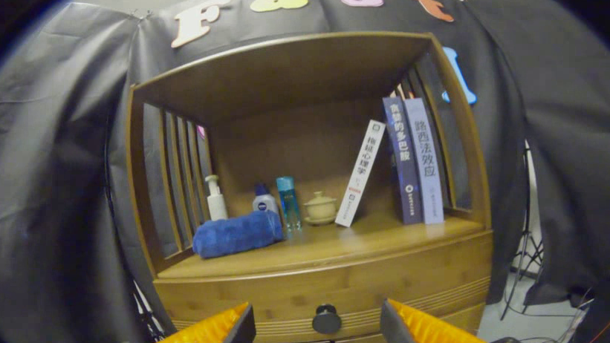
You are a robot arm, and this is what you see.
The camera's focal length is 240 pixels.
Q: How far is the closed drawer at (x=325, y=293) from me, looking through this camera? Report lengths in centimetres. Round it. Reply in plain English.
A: Close to 29 centimetres.
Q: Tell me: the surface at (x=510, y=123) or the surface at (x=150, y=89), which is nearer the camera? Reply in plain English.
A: The surface at (x=150, y=89), it seems.
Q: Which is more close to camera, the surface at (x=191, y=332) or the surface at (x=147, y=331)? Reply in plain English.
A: Looks like the surface at (x=191, y=332).
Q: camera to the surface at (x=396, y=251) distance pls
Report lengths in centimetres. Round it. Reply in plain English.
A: It's 30 centimetres away.
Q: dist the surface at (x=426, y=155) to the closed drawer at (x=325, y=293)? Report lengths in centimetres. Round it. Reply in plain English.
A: I get 32 centimetres.
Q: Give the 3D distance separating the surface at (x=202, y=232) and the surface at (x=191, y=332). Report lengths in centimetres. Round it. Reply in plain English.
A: They're about 37 centimetres apart.
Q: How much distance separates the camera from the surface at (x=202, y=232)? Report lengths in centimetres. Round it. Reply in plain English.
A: It's roughly 42 centimetres from the lens.
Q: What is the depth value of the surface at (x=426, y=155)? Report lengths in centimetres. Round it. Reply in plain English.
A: About 41 centimetres from the camera.
